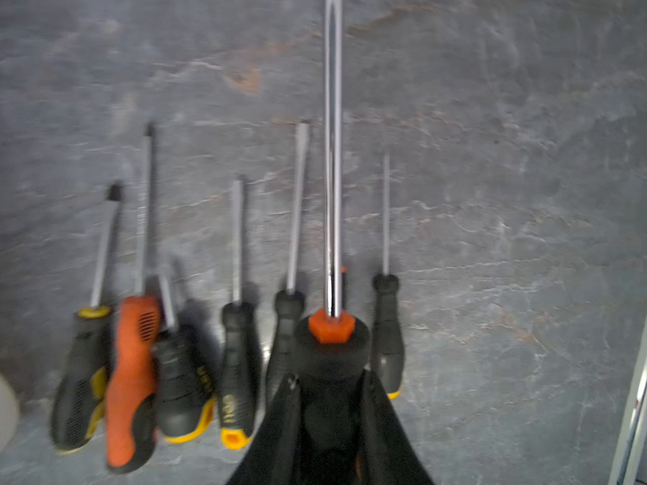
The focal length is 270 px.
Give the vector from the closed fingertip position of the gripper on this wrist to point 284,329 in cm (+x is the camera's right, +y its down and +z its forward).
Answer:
(-2.5, 0.2, 7.6)

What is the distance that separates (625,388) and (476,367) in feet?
0.432

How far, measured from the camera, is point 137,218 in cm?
17.4

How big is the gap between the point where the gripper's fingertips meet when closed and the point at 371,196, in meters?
0.119

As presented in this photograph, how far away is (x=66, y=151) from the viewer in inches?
6.49

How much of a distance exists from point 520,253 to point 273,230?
176 mm

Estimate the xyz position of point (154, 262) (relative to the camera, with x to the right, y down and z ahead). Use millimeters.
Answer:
(-111, 12, 179)

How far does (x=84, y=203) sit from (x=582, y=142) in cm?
33.3

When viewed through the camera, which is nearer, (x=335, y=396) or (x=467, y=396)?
(x=335, y=396)

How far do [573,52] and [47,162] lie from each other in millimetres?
341

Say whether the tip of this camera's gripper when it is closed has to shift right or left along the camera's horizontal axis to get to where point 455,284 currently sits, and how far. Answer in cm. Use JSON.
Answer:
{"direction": "right", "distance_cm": 9.3}

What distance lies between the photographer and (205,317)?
18.7 cm

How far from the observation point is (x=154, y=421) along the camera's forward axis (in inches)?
6.94

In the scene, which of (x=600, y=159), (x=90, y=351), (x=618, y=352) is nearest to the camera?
(x=90, y=351)

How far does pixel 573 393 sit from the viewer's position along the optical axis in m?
0.217

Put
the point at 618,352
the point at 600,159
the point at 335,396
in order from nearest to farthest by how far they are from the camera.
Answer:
the point at 335,396 < the point at 600,159 < the point at 618,352

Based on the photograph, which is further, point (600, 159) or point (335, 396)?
point (600, 159)

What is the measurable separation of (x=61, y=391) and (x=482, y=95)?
31.3cm

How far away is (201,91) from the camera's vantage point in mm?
165

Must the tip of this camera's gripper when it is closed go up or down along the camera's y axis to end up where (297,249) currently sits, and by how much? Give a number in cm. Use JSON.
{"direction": "up", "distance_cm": 4.4}

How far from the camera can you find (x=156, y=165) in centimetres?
16.9

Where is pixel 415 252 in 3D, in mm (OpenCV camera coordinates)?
(64, 6, 190)

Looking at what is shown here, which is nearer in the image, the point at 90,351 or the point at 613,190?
the point at 90,351

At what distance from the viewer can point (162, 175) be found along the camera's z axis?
17.1 centimetres

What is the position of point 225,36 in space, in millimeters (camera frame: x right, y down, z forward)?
(-59, -115, 161)

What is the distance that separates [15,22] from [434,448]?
0.379 m

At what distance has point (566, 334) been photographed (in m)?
0.209
